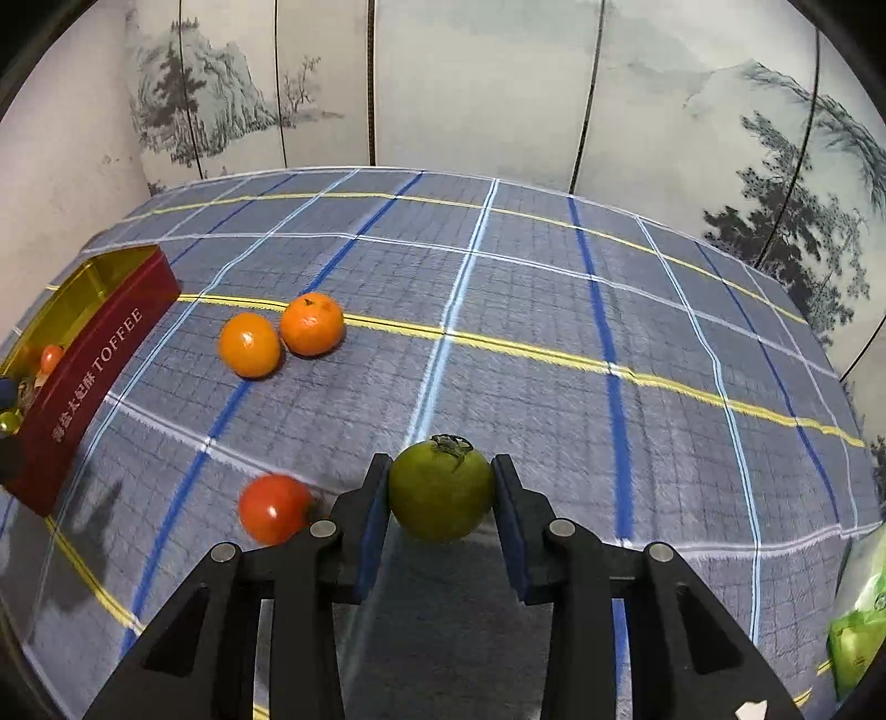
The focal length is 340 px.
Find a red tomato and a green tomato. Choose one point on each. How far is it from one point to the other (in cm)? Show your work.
Red tomato: pixel (275, 503), depth ~ 10.7 cm
Green tomato: pixel (441, 486), depth ~ 9.8 cm
Gap in the image plane ~ 6.2 cm
Depth gap = 10.7 - 9.8 = 0.9 cm
Straight-line distance = sqrt(gap in the image plane**2 + depth gap**2) = sqrt(6.2**2 + 0.9**2) = 6.3 cm
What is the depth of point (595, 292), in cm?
24.5
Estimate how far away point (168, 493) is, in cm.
12.4
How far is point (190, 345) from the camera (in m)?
0.190
